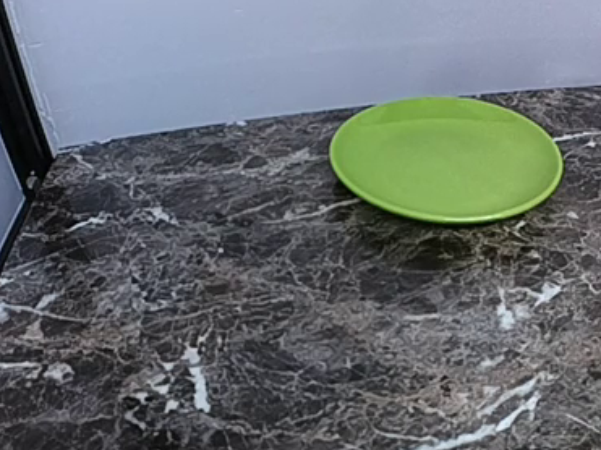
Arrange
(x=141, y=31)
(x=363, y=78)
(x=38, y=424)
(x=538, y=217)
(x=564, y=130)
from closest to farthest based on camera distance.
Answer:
(x=38, y=424)
(x=538, y=217)
(x=564, y=130)
(x=141, y=31)
(x=363, y=78)

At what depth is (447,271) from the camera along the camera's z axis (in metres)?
0.285

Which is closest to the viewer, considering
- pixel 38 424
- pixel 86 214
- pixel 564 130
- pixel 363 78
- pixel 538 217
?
pixel 38 424

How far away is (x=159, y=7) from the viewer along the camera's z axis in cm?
41.1

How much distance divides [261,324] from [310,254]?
0.180 feet

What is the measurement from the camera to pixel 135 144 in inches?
16.74

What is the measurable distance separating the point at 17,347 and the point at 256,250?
0.470 ft

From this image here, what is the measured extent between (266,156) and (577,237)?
21.6 centimetres

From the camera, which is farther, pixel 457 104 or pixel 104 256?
pixel 457 104

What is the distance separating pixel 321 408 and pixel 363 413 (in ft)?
0.059

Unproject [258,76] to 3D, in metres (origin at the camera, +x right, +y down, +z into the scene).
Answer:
(-0.035, -0.124, 0.456)

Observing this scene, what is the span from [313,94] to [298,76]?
2.1 cm

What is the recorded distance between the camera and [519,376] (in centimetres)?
22.8

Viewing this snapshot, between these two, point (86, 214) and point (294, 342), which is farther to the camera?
point (86, 214)

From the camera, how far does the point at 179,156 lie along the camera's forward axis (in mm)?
404

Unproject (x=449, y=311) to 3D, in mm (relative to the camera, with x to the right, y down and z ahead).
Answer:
(73, 42, 263)

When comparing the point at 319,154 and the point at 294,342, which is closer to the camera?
the point at 294,342

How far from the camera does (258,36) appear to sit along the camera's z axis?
43.5 centimetres

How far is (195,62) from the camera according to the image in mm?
442

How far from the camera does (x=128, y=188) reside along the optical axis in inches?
14.76

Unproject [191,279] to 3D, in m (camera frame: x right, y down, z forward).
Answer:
(-0.059, 0.030, 0.298)

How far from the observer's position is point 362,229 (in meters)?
0.319

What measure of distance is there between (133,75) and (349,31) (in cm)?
18.5
